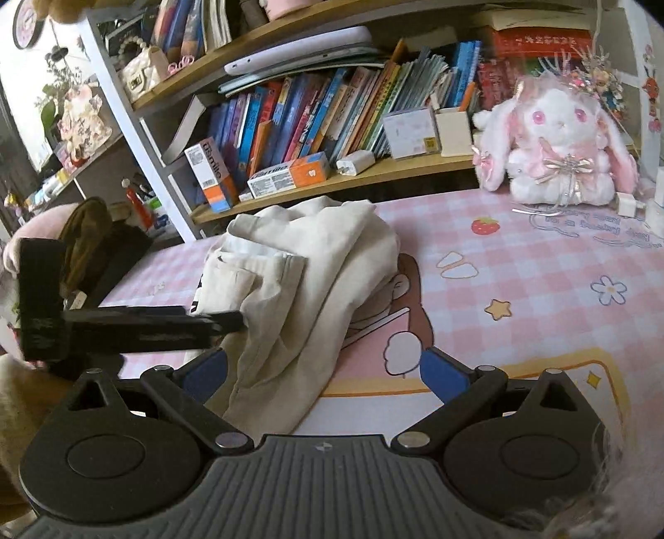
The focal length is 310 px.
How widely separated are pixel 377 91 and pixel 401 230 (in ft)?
0.811

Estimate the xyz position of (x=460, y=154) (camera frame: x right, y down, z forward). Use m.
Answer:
(0.216, -0.191, 0.421)

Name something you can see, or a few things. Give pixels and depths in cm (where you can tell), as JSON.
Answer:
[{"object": "smooth pink-checked bench", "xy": [540, 290], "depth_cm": 23.4}, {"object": "cream garment", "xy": [303, 273]}]

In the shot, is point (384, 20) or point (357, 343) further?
point (384, 20)

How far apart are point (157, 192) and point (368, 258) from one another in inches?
19.47

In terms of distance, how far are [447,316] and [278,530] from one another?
0.252m

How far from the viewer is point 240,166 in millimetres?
579

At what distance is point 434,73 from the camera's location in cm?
38.9

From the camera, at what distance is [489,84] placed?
1.185 feet

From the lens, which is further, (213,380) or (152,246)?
(152,246)

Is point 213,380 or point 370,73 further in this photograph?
point 370,73

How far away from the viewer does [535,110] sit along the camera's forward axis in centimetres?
26.5

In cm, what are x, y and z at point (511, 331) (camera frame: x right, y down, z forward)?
(15.7, 4.5, 21.7)

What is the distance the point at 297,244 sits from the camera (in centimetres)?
30.0

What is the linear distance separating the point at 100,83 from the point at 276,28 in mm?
378

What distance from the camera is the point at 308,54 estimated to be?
372 millimetres

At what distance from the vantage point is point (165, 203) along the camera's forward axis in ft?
1.889

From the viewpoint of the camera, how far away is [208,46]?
1.138 ft
